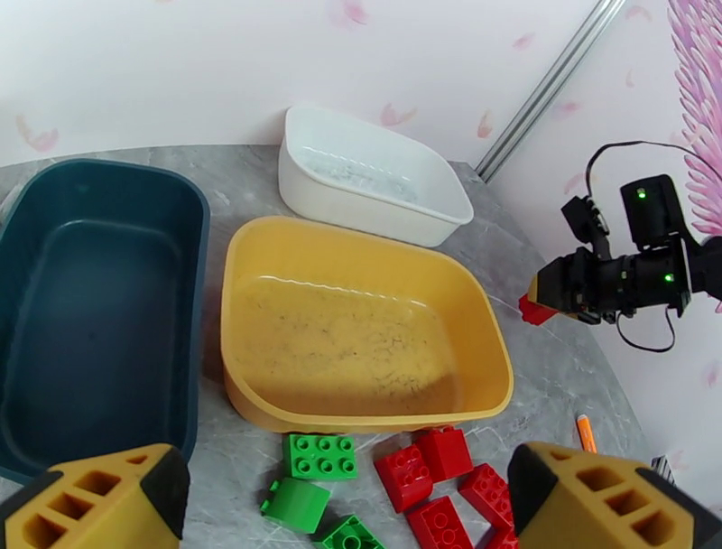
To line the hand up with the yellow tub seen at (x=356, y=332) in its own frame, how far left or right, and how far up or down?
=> right: 5 mm; down: 110 mm
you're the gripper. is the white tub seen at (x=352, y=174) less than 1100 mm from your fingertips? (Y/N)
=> Y
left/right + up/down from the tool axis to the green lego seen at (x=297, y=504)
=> left: 35 mm; down: 129 mm
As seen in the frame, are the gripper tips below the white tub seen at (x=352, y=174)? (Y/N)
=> Y
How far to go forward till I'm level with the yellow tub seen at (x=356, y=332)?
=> approx. 223 mm
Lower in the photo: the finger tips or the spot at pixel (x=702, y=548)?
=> the spot at pixel (x=702, y=548)
